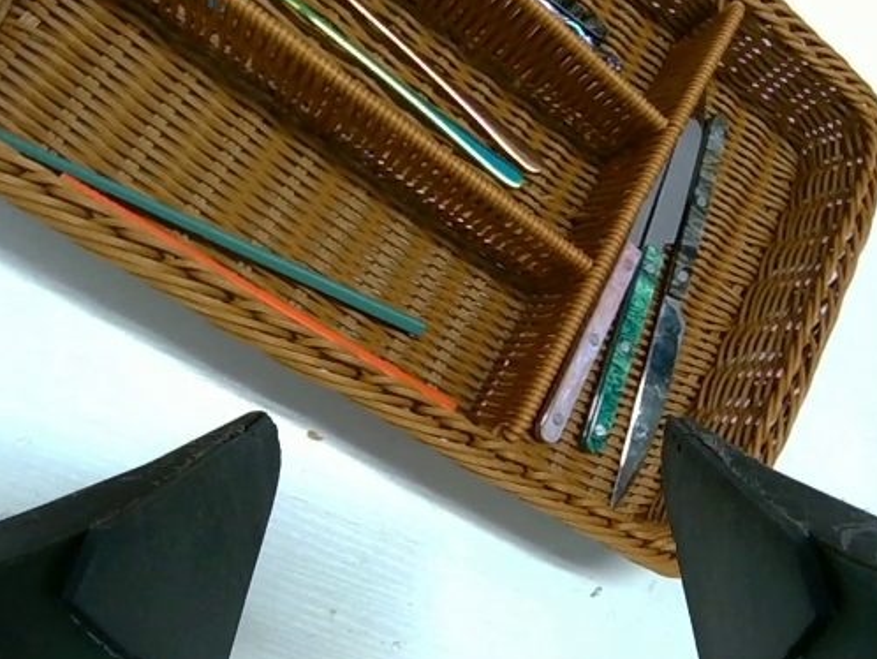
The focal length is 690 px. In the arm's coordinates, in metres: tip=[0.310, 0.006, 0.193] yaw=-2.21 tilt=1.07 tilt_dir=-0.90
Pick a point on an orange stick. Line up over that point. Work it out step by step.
Orange stick: at (111, 205)
Spot straight below the gripper: (312, 435)
Error right in the picture ≈ -0.084 m
Error up in the picture ≈ 0.082 m
Picture right, in the arm's axes = (cos(yaw), sin(yaw)) = (cos(-2.21), sin(-2.21)) = (-0.597, -0.803)
Picture up, in the arm's axes = (-sin(yaw), cos(yaw)) = (0.803, -0.597)
Move = error right × picture right + error up × picture up = -0.084 × (-0.597, -0.803) + 0.082 × (0.803, -0.597) = (0.116, 0.018) m
Target = tip + move = (0.310, 0.006) + (0.116, 0.018) = (0.426, 0.024) m
Distance to move = √(0.116² + 0.018²) = 0.117 m
Lined up already (within 0.02 m)? 0.117 ≥ 0.02, so no
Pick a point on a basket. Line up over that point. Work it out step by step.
Basket: at (171, 85)
Spot straight below the gripper: (312, 435)
Error right in the picture ≈ -0.067 m
Error up in the picture ≈ 0.147 m
Picture right, in the arm's axes = (cos(yaw), sin(yaw)) = (cos(-2.21), sin(-2.21)) = (-0.597, -0.803)
Picture up, in the arm's axes = (-sin(yaw), cos(yaw)) = (0.803, -0.597)
Move = error right × picture right + error up × picture up = -0.067 × (-0.597, -0.803) + 0.147 × (0.803, -0.597) = (0.158, -0.034) m
Target = tip + move = (0.310, 0.006) + (0.158, -0.034) = (0.468, -0.028) m
Distance to move = √(0.158² + (-0.034)²) = 0.162 m
Lined up already (within 0.02 m)? 0.162 ≥ 0.02, so no
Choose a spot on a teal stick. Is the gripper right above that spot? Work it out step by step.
Teal stick: at (291, 270)
Spot straight below the gripper: (312, 435)
Error right in the picture ≈ -0.014 m
Error up in the picture ≈ 0.071 m
Picture right, in the arm's axes = (cos(yaw), sin(yaw)) = (cos(-2.21), sin(-2.21)) = (-0.597, -0.803)
Picture up, in the arm's axes = (-sin(yaw), cos(yaw)) = (0.803, -0.597)
Move = error right × picture right + error up × picture up = -0.014 × (-0.597, -0.803) + 0.071 × (0.803, -0.597) = (0.065, -0.031) m
Target = tip + move = (0.310, 0.006) + (0.065, -0.031) = (0.375, -0.025) m
Distance to move = √(0.065² + (-0.031)²) = 0.072 m
Lined up (within 0.02 m)? 0.072 ≥ 0.02, so no
